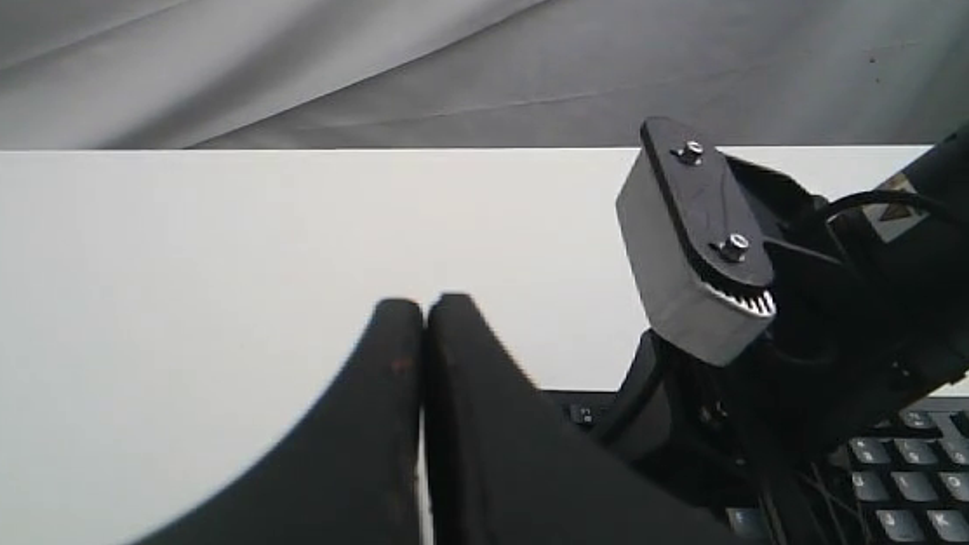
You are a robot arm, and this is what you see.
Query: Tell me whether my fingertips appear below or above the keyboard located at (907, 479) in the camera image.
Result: Above
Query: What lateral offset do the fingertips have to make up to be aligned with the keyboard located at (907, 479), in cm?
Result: Right by 19.2 cm
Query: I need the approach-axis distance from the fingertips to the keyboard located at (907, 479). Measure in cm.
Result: Roughly 17.5 cm
